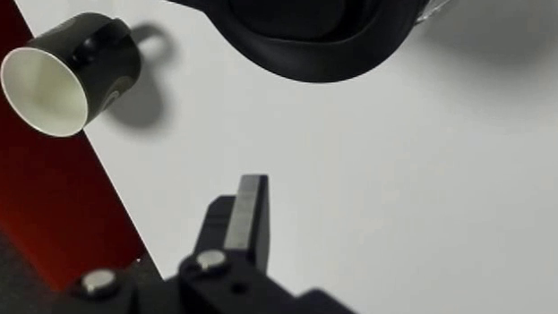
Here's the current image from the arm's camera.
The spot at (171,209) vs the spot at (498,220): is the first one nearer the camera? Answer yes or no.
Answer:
no
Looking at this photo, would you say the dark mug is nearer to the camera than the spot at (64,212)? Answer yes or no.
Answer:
yes
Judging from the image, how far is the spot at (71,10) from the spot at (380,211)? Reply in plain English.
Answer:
The Euclidean distance from the spot at (71,10) to the spot at (380,211) measures 360mm.
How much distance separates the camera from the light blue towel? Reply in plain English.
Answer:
No light blue towel in view, so I can't say.
